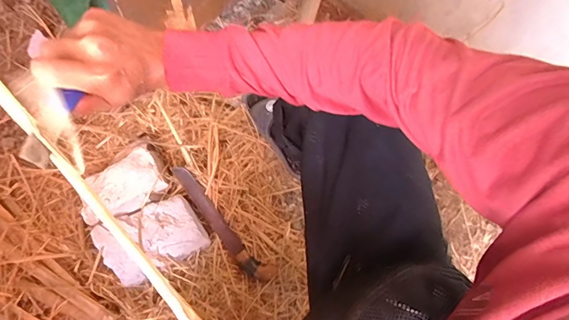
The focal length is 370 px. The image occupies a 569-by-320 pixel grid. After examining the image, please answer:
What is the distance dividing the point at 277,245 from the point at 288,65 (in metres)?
0.566

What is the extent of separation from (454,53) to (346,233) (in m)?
0.238

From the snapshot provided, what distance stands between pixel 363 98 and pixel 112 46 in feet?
0.755

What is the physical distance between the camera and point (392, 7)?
0.948 m

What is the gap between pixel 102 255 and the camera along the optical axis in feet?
2.548

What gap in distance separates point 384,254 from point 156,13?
68.4cm

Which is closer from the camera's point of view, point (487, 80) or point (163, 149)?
point (487, 80)

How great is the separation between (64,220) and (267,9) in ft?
2.606

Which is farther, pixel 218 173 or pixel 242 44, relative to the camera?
pixel 218 173

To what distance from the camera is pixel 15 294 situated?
79.1 centimetres

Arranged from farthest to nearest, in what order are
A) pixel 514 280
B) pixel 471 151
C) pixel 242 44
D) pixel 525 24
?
1. pixel 525 24
2. pixel 242 44
3. pixel 471 151
4. pixel 514 280

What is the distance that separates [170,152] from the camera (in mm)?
885

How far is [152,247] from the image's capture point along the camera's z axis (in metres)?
0.764

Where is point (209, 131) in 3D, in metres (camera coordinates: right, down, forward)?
(-0.176, -0.066, 0.872)

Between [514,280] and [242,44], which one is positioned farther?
[242,44]

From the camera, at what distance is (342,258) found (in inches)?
18.08

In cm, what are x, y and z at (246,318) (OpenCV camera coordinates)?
(-7.8, 32.8, 77.4)

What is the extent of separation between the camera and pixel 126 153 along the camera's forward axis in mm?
861

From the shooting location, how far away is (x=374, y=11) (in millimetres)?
997

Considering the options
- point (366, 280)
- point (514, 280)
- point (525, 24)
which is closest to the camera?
point (514, 280)

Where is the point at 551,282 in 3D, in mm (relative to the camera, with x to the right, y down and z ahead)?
(164, 75, 230)

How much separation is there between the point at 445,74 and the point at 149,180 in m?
0.666

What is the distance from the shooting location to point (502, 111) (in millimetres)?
270
